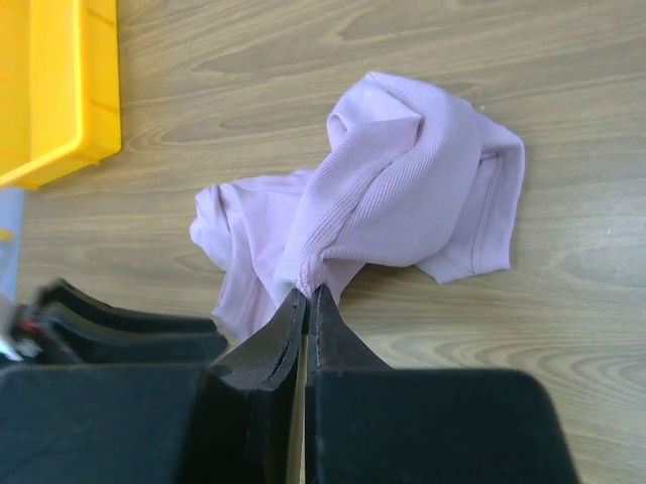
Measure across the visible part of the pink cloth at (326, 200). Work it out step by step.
Actual span ≈ 28.3 cm
Opposite edges: (191, 237), (523, 147)
Apparent span = √((523 - 191)² + (237 - 147)²) = 344 px
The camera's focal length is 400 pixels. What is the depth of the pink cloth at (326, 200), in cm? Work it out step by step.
Depth = focal length · actual span / apparent span = 400 · 28.3 / 344 = 32.9 cm
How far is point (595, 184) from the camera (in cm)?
26.6
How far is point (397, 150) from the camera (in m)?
0.213
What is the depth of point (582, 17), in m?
0.277
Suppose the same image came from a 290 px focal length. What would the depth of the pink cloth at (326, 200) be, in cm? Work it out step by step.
Depth = focal length · actual span / apparent span = 290 · 28.3 / 344 = 23.9 cm
